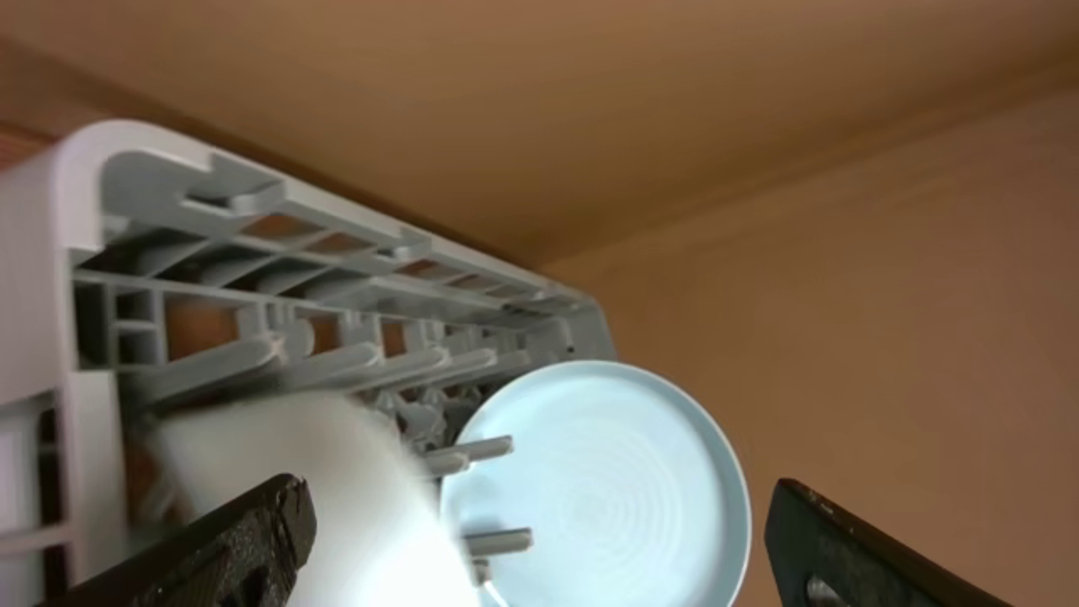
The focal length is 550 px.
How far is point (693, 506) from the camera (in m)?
0.336
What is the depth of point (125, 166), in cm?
14.8
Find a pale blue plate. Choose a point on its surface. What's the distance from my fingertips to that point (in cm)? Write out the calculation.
Where the fingertips would meet: pixel (533, 503), depth ~ 9.5 cm
Pale blue plate: pixel (619, 479), depth ~ 34.5 cm
Forward = object depth - fingertip depth = 34.5 - 9.5 = 25.0 cm
Right of the fingertips ~ 5.4 cm
Down from the fingertips ~ 7.7 cm
Distance = sqrt(forward**2 + right**2 + down**2) = sqrt(25.0**2 + 5.4**2 + 7.7**2) = 26.7 cm
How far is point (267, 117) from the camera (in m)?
0.240
